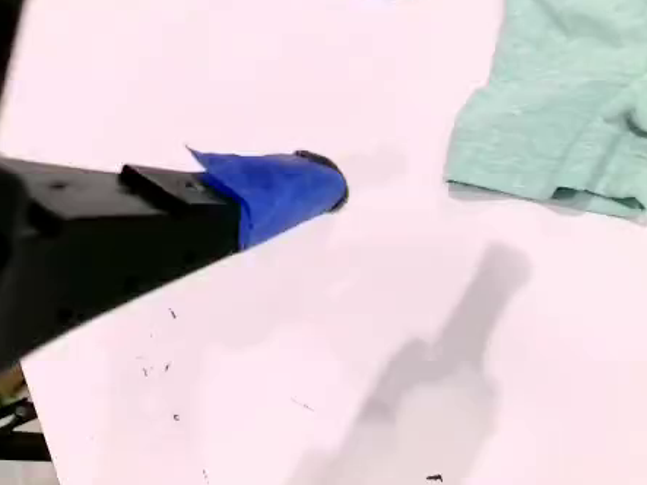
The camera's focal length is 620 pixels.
Q: Between the t-shirt near (592, 105) and point (303, 268), which is further from where the shot was taken? Reply in plain English.
A: Between point (303, 268) and the t-shirt near (592, 105), the greater distance from the camera belongs to point (303, 268).
Q: is point (276, 295) nearer to camera compared to point (424, 450)
Answer yes or no.
A: no
Q: How far from the camera would you say point (414, 237) is? Reply in plain English.
A: Measured from the camera, point (414, 237) is 198 mm away.
Q: Give the depth of point (412, 256) relative to the camera. Reply in plain English.
A: The distance between the lens and point (412, 256) is 197 mm.
